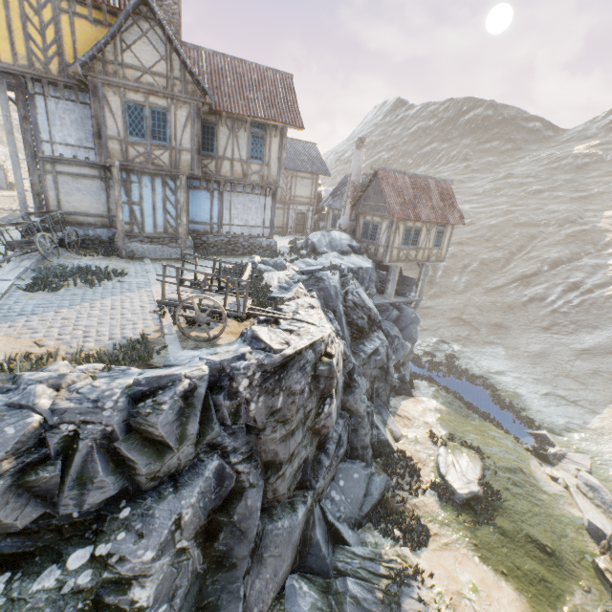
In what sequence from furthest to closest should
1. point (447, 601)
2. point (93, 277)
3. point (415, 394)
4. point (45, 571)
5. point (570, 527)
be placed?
point (415, 394), point (570, 527), point (93, 277), point (447, 601), point (45, 571)

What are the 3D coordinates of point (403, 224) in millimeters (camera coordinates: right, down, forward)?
(6572, -5536, 20719)

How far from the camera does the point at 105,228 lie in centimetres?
1552

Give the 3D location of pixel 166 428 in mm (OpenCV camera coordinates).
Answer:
(-2483, 2193, 5461)

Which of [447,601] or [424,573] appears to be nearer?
[447,601]

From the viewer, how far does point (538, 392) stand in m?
24.8

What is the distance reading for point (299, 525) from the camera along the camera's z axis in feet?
26.7

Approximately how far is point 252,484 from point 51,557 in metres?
3.54

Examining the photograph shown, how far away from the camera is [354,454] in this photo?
12344 millimetres

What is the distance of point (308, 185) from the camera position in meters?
29.4

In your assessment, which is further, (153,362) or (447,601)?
(447,601)

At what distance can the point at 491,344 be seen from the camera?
104 feet

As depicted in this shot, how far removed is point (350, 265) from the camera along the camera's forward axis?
17.5 metres

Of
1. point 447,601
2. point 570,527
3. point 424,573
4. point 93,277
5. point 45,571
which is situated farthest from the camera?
point 570,527

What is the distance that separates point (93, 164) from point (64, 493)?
49.1 ft

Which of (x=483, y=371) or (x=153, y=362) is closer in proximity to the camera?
(x=153, y=362)

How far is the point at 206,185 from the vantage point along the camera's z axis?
16266 mm

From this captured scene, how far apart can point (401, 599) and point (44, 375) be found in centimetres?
1087

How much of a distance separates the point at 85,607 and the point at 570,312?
42.7m

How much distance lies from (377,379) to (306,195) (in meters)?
20.3

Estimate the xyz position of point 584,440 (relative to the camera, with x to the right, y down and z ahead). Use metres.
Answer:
(18.05, 8.70, 19.81)

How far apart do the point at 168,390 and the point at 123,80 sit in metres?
13.2

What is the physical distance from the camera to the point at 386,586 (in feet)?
29.4
